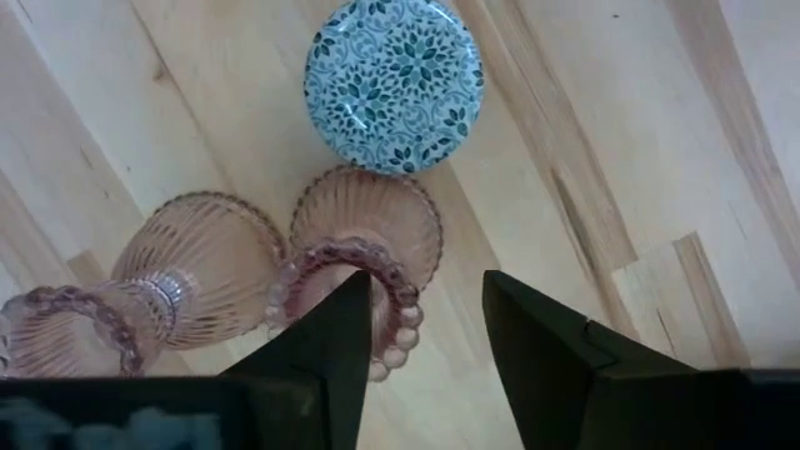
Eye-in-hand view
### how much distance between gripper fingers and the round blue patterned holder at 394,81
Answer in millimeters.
Something like 73 mm.

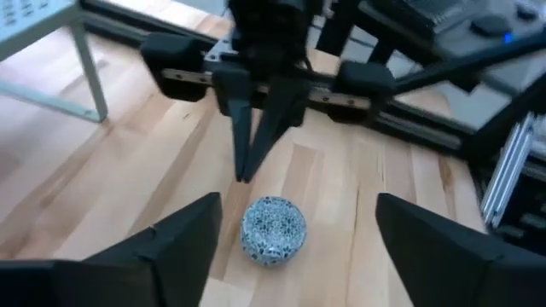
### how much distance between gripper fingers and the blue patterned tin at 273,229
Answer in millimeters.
Something like 160 mm.

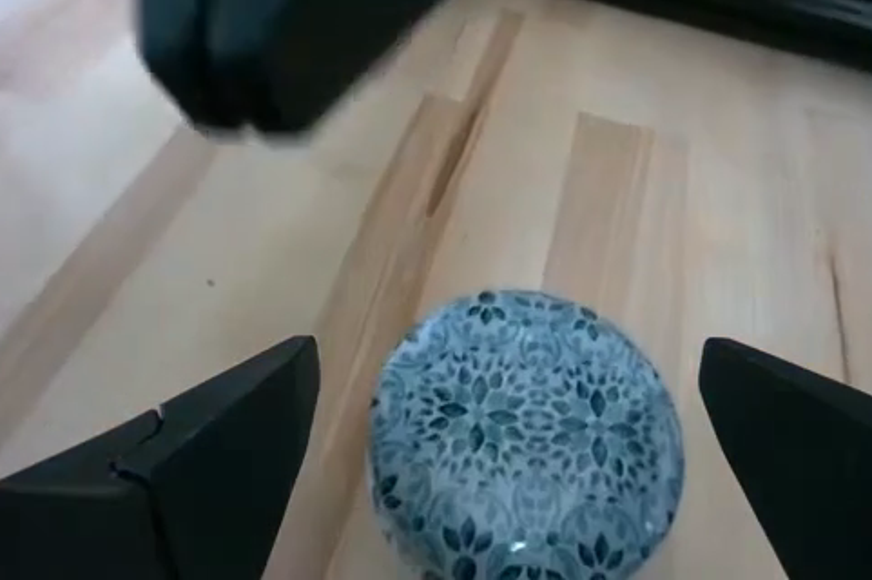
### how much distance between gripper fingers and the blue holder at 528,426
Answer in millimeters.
Something like 14 mm.

